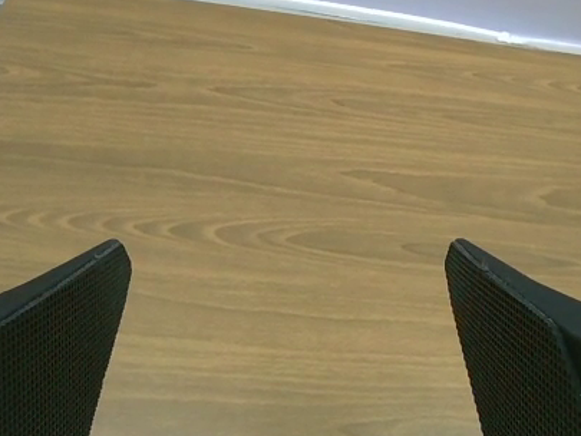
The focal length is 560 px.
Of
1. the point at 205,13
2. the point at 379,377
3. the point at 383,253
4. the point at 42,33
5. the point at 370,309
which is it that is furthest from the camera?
the point at 205,13

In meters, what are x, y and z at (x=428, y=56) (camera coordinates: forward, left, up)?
(0.619, -0.155, 0.182)

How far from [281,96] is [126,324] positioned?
268 millimetres

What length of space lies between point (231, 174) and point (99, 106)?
141 mm

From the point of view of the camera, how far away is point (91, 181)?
46.3cm

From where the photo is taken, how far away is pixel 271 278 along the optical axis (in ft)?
1.413

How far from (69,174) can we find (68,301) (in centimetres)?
37.9

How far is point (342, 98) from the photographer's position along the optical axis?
1.836ft

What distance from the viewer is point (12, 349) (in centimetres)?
9.5

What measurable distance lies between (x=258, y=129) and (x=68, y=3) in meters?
0.269

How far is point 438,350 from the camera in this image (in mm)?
413

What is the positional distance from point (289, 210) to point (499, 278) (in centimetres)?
36.1

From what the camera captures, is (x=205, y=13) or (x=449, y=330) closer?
(x=449, y=330)

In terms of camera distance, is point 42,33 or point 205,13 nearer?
point 42,33

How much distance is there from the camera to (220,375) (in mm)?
384

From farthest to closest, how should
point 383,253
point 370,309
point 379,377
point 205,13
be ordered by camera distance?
1. point 205,13
2. point 383,253
3. point 370,309
4. point 379,377

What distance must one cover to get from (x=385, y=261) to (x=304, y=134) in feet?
0.487

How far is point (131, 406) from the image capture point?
366mm

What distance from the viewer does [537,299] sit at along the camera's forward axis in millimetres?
100

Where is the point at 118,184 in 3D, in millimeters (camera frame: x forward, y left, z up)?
(465, 141, 28)

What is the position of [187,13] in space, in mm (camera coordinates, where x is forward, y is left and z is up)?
(610, 114, 226)

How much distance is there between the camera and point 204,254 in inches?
17.19

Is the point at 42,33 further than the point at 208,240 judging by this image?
Yes
